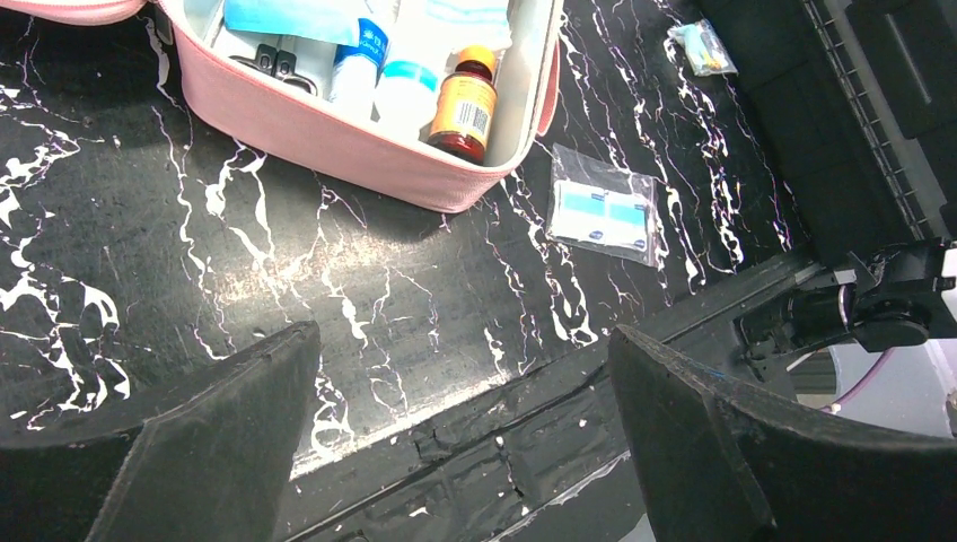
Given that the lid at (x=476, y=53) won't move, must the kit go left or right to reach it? right
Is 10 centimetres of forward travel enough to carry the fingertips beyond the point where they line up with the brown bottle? No.
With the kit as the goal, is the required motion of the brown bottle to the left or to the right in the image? left
